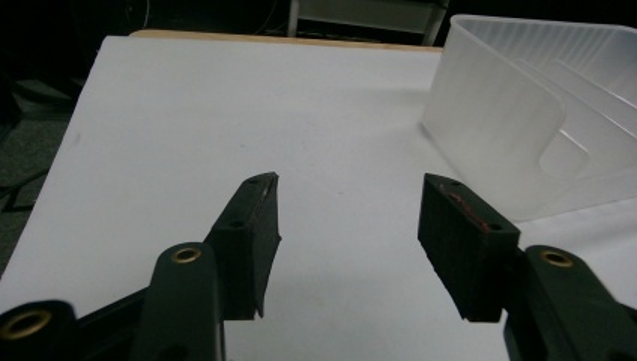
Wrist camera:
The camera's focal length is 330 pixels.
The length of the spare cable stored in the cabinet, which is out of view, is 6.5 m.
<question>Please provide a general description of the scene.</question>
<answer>Two dark gripper fingers extend into view over a mostly empty white surface. A translucent plastic container stands on the right side, and the area beyond the surface is dark.</answer>
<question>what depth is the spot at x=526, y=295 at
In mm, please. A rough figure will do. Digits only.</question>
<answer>62</answer>
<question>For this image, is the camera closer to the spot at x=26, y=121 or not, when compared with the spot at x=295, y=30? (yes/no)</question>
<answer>yes</answer>
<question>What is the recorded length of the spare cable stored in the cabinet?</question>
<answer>6.5 m</answer>
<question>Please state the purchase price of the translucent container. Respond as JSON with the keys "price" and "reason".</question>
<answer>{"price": null, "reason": "The purchase price cannot be determined from the photo."}</answer>
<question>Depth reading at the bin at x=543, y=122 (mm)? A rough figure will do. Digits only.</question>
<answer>183</answer>
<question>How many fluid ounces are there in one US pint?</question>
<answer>There are 16 US fluid ounces in one US pint.</answer>
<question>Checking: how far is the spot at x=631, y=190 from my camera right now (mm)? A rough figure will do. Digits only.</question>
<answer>255</answer>
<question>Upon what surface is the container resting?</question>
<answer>The container is resting on a flat white tabletop.</answer>
